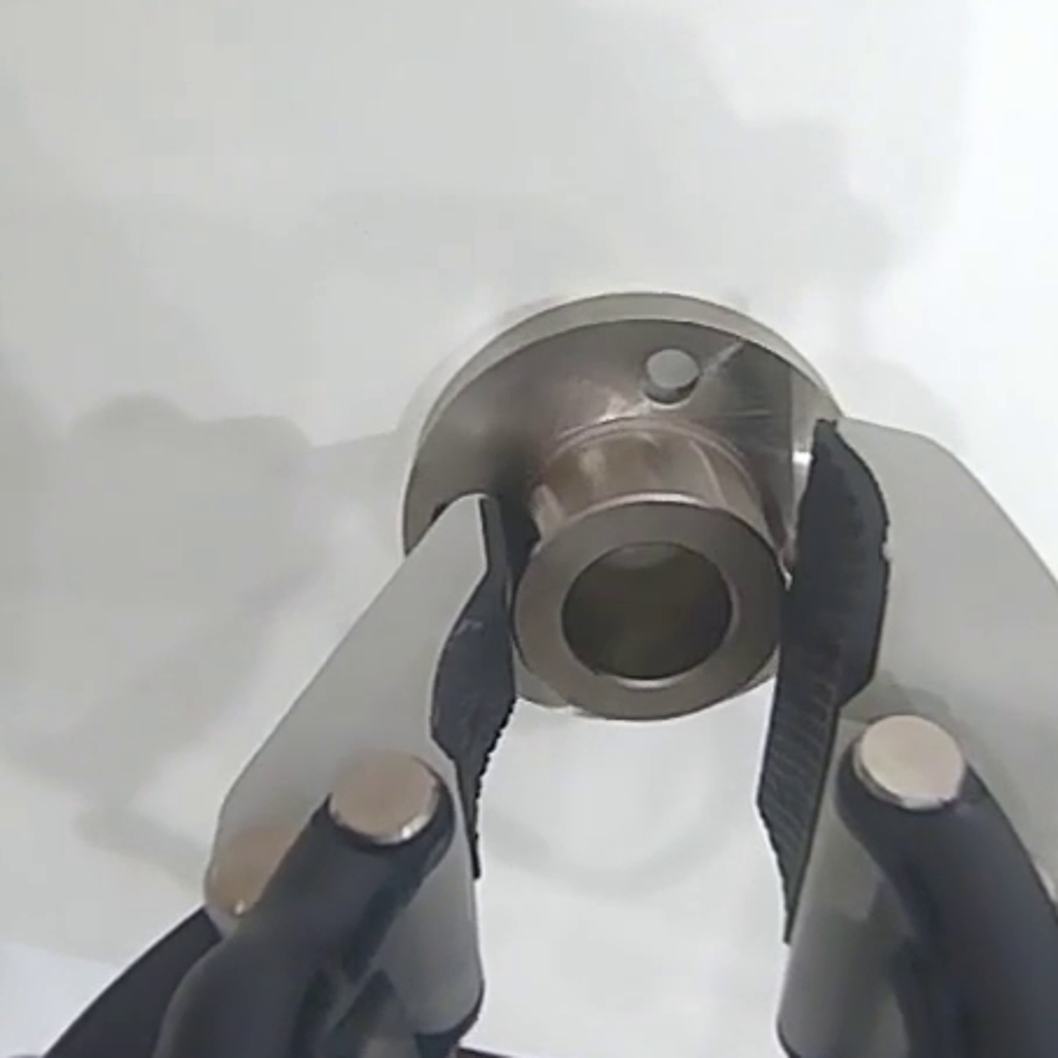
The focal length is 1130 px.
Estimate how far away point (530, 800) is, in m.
0.166
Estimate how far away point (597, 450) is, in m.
0.123
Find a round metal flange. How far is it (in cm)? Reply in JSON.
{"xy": [642, 425], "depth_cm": 12.5}
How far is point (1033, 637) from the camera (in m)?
0.092
